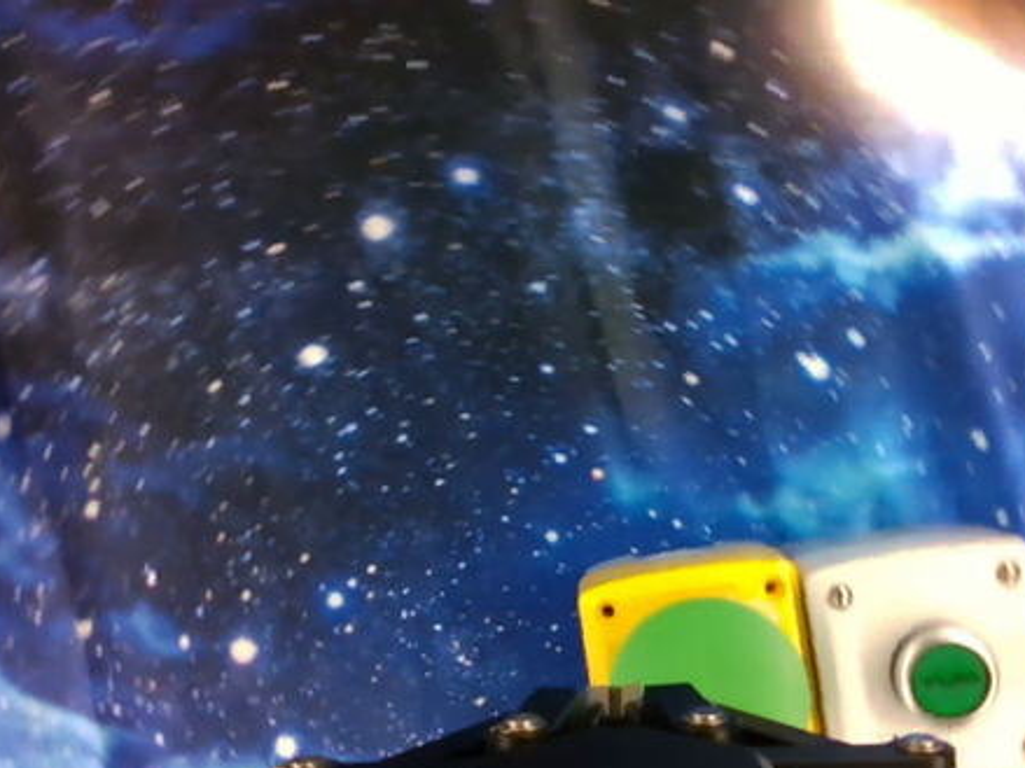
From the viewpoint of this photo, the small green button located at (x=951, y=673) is 31.1 centimetres away.
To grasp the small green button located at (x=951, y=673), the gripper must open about 2.4 centimetres.
